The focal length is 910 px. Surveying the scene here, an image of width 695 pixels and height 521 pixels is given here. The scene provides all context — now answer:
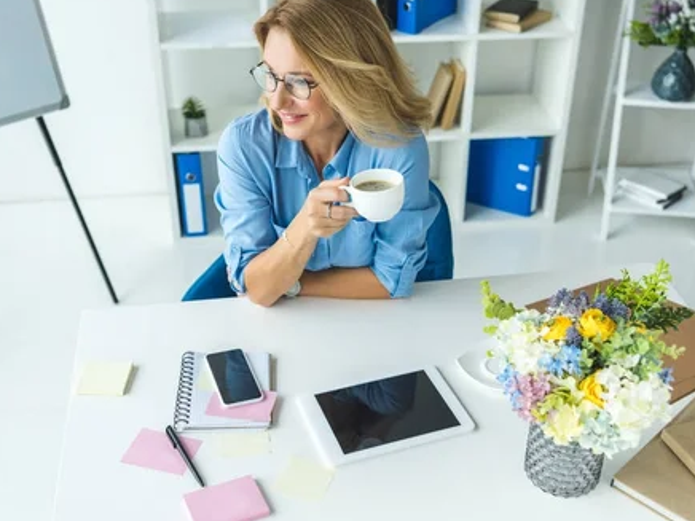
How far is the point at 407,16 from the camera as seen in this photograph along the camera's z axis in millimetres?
3087

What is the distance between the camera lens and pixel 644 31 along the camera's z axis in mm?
3063

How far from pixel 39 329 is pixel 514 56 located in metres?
2.06

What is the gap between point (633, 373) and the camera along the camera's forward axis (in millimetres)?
1206

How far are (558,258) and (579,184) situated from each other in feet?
2.10

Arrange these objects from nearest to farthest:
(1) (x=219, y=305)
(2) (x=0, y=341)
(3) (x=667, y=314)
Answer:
1. (3) (x=667, y=314)
2. (1) (x=219, y=305)
3. (2) (x=0, y=341)

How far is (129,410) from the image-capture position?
1.56 m

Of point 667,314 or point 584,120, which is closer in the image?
point 667,314

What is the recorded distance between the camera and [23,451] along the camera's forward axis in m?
2.43

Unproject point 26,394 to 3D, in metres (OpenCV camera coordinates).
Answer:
(-0.92, 0.39, 2.62)

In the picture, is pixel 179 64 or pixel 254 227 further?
pixel 179 64

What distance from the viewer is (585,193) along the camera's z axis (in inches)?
147

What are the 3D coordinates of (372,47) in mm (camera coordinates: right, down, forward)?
(47, -401, 1704)

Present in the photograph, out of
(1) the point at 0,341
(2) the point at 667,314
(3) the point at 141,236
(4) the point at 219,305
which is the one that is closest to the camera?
(2) the point at 667,314

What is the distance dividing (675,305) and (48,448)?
5.39 feet

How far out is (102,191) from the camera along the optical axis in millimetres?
3626

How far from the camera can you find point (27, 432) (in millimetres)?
2490

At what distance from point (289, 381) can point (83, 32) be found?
215 cm

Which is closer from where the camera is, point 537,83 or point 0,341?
point 0,341

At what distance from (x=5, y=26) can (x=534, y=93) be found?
79.8 inches

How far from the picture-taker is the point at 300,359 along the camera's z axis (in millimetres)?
1684

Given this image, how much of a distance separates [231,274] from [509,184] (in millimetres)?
1876

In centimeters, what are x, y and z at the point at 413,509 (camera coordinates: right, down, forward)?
(10, 38, 137)
